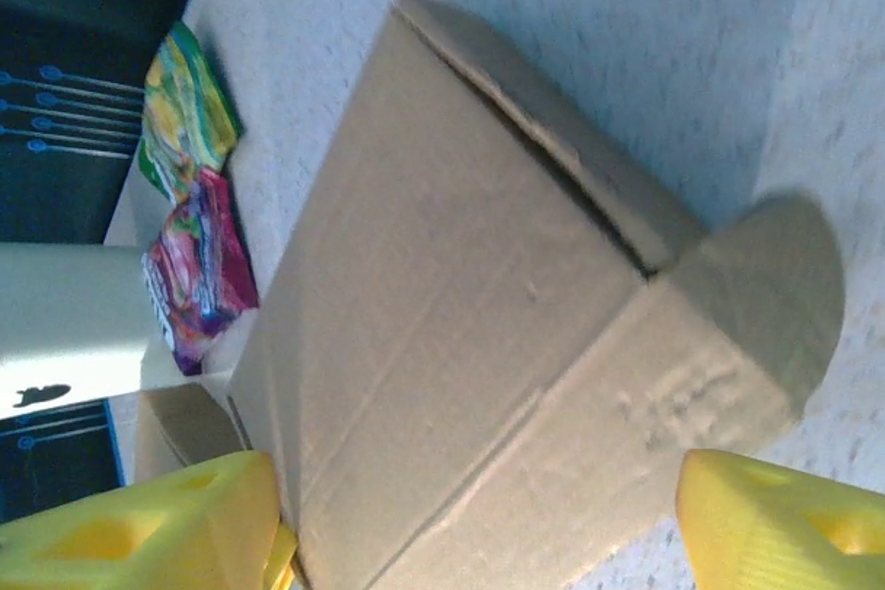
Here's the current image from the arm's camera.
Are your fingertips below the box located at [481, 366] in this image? Yes.
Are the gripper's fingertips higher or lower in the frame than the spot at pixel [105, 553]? Higher.
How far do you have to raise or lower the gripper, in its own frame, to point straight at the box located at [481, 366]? Down 4.9 centimeters.
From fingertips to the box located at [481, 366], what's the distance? ~11.1 centimeters.
